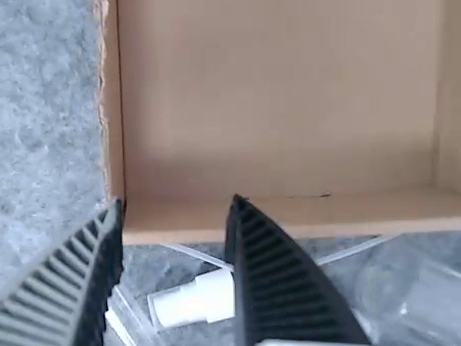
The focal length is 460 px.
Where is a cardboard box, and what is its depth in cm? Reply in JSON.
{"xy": [300, 65], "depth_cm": 20.0}
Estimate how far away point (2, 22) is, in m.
0.197
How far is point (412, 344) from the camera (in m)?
0.221
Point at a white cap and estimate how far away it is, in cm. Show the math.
Position in the image: (204, 300)
Endpoints: (188, 283), (198, 321)
Size in pixels = √((198 − 188)² + (321 − 283)²) = 39 px
Real size ≈ 1.9 cm
Distance = focal length × real size / size in pixels = 460 × 1.9 / 39 = 22.4 cm
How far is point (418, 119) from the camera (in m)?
0.205
